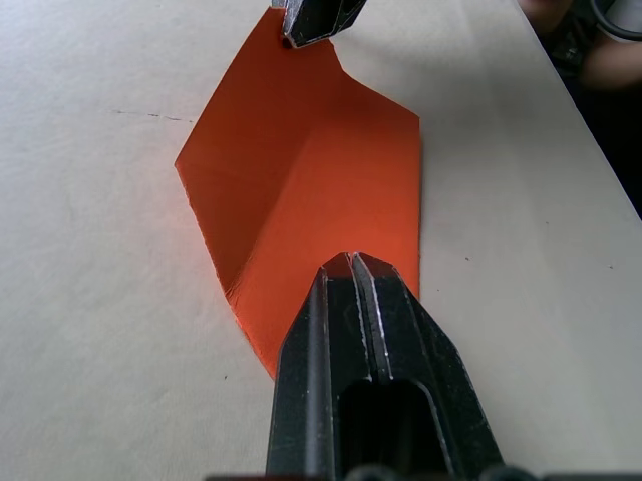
**what depth is the point at (x=165, y=456) at
I need it in mm.**
73 millimeters.

**Straight-line distance, the point at (x=475, y=183) to the point at (x=508, y=142), in mm?**
35 millimeters.

**Depth to the point at (x=144, y=299), please. I need it in mm.**
91 millimeters.

**Where along the depth axis is the point at (x=508, y=142), counting from the camera, in mm?**
161 millimeters.

